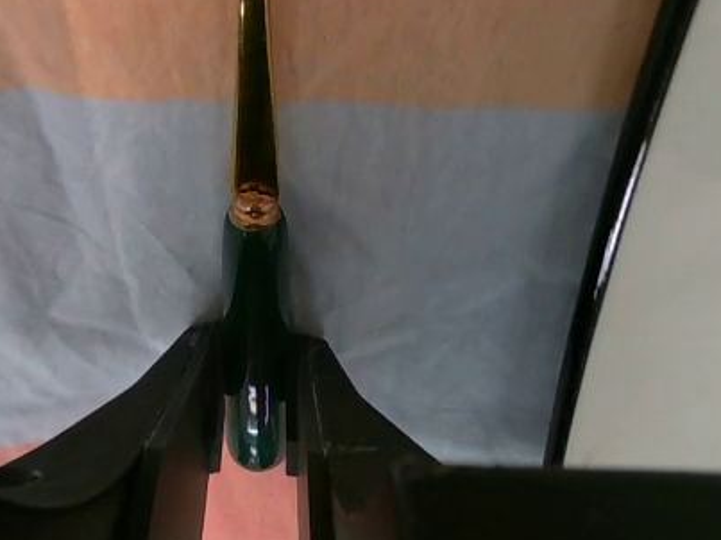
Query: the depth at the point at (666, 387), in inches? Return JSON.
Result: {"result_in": 5}
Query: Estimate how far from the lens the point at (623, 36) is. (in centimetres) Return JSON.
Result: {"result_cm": 9}
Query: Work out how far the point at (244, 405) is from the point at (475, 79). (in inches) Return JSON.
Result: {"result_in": 3}
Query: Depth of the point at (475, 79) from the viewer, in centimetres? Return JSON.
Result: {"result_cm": 10}
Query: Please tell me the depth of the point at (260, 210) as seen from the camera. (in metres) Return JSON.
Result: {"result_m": 0.11}
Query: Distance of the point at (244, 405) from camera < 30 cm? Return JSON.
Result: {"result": true}
